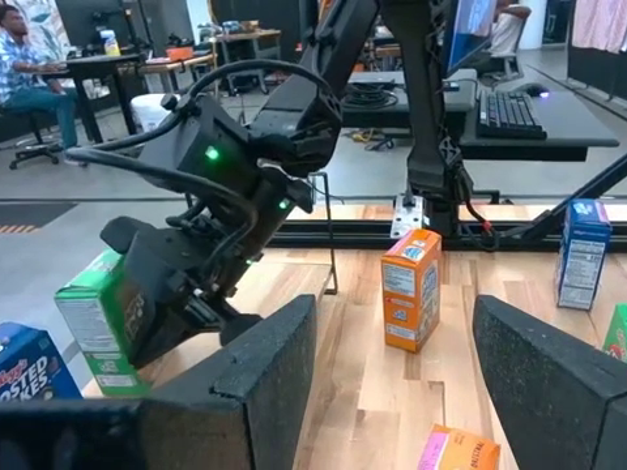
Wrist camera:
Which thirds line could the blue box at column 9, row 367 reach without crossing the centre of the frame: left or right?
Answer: Left
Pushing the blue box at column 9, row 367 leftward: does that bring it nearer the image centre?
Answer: No
